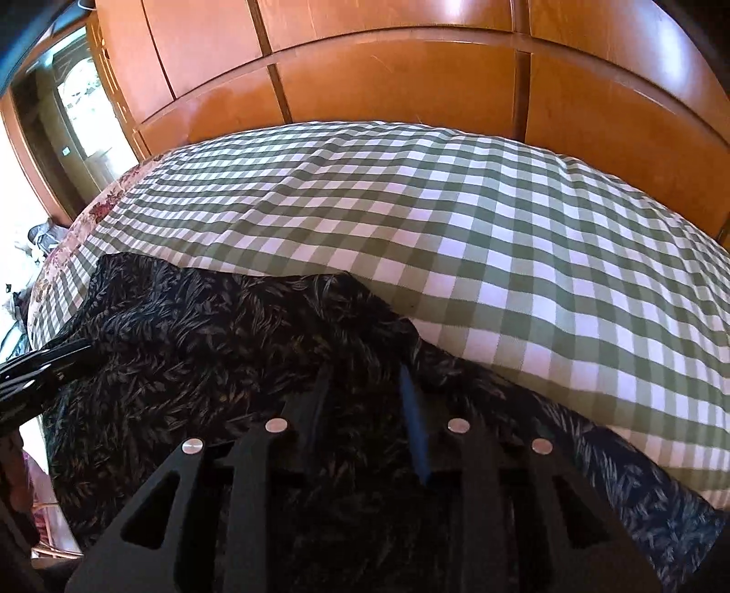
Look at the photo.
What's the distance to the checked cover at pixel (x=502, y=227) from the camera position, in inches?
7.4 inches from the camera.
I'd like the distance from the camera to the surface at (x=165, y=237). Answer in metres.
It's roughly 0.283 metres from the lens.
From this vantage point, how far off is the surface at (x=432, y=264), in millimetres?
The camera is 177 millimetres from the surface at (x=432, y=264).
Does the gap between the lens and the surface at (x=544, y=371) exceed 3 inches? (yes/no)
yes
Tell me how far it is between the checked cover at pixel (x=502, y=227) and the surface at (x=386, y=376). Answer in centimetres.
Looks like 14.6 centimetres.
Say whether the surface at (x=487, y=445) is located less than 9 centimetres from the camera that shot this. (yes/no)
yes
